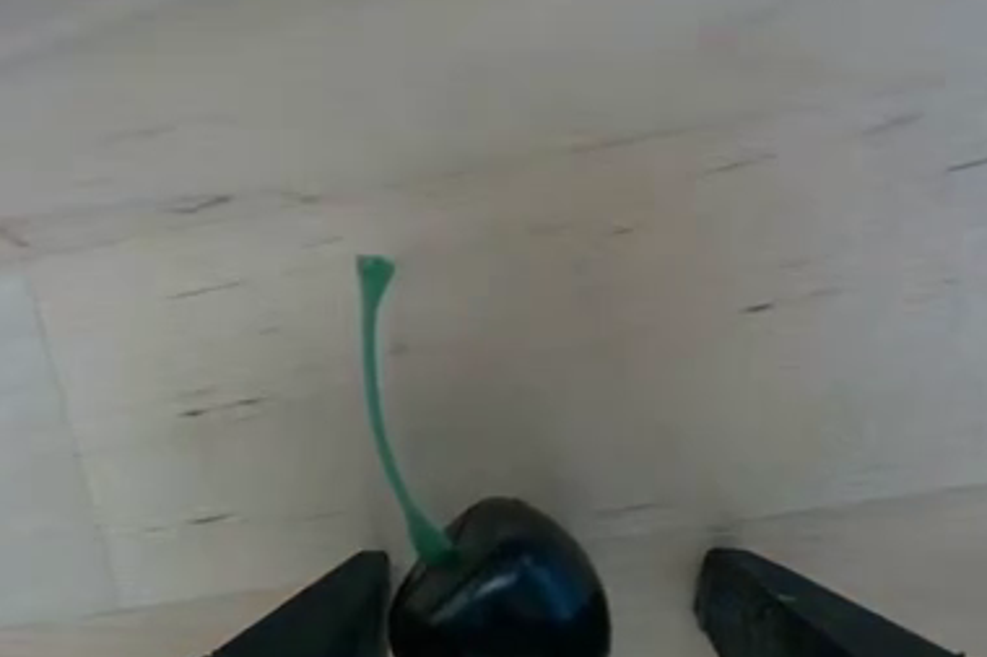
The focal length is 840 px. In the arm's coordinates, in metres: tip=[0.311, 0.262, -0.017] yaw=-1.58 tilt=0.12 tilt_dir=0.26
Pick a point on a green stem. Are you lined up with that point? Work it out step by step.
Green stem: pixel (375, 388)
Spot straight below the gripper: (532, 585)
Offset right in the image ≈ -0.019 m
Offset up in the image ≈ 0.028 m
Image right, in the arm's axes = (cos(yaw), sin(yaw)) = (cos(-1.58), sin(-1.58)) = (-0.009, -1.000)
Image up, in the arm's axes = (-sin(yaw), cos(yaw)) = (1.000, -0.009)
Move = offset right × image right + offset up × image up = -0.019 × (-0.009, -1.000) + 0.028 × (1.000, -0.009) = (0.028, 0.019) m
Target = tip + move = (0.311, 0.262) + (0.028, 0.019) = (0.339, 0.281) m
Distance to move = √(0.028² + 0.019²) = 0.034 m
Lined up (within 0.02 m)? 0.034 ≥ 0.02, so no
